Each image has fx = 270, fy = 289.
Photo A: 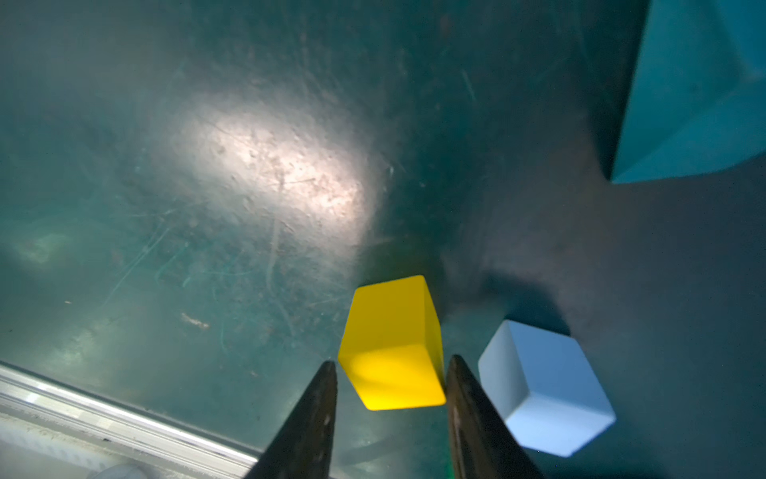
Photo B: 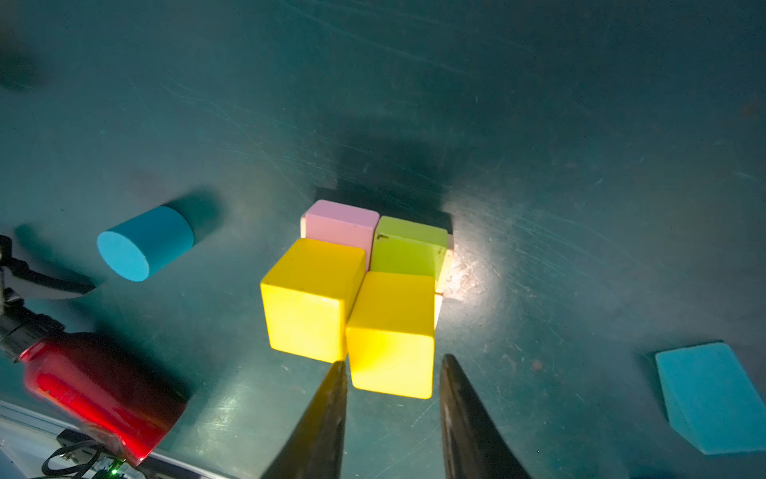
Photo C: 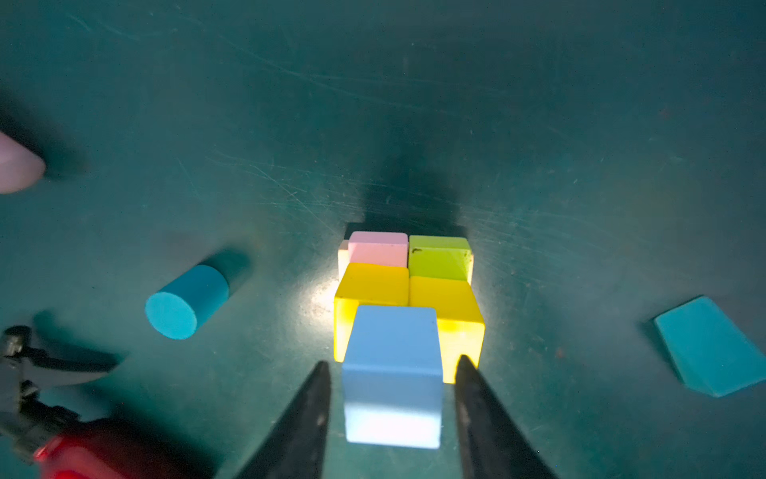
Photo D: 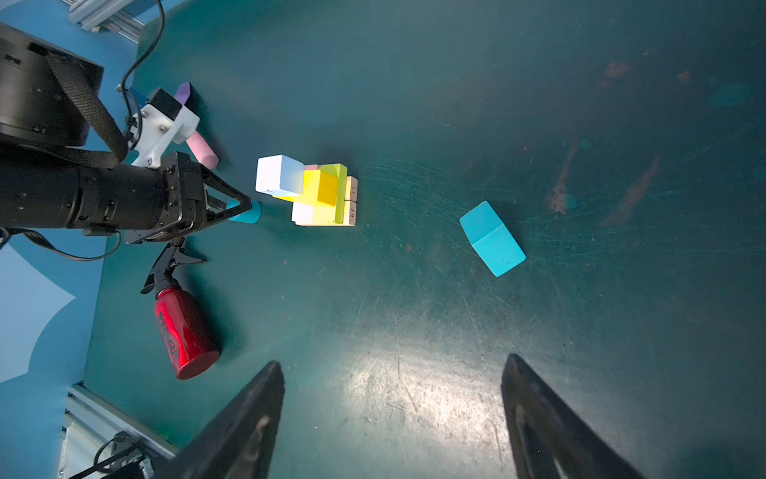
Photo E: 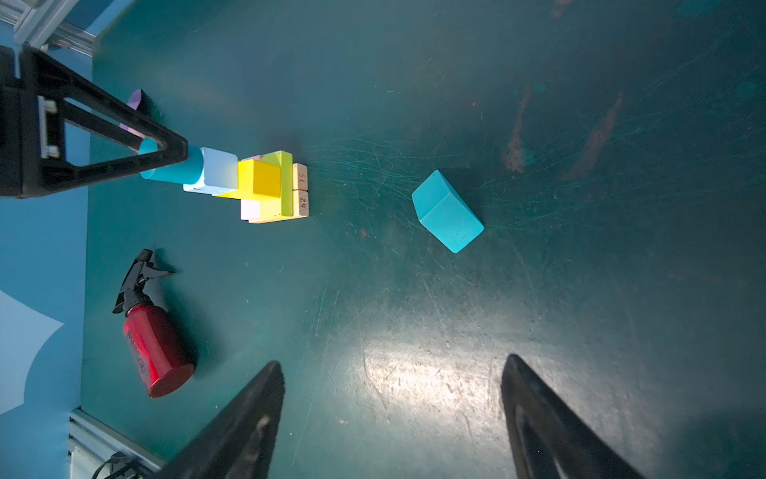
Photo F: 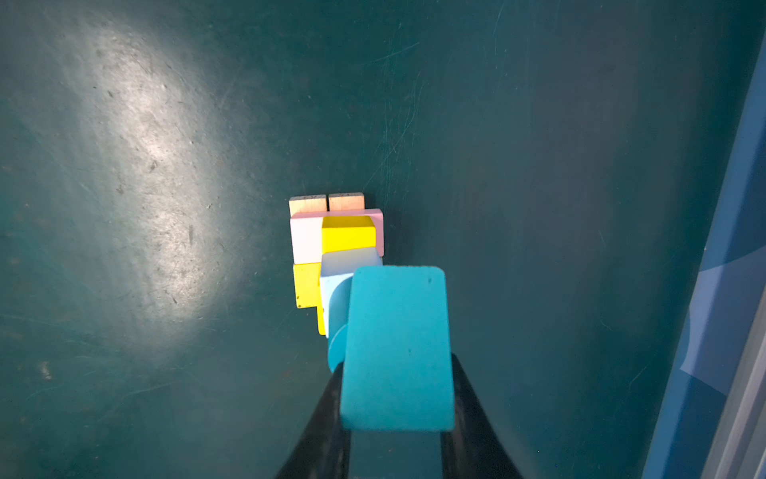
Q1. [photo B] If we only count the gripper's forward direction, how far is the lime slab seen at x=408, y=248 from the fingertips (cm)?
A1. 3 cm

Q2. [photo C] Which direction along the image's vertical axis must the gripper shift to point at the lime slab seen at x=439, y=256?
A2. up

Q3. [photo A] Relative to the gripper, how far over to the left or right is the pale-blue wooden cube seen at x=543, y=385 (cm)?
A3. right by 5 cm

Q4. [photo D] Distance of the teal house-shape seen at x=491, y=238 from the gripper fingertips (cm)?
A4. 15 cm

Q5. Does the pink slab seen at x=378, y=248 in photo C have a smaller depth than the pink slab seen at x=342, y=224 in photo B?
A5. no

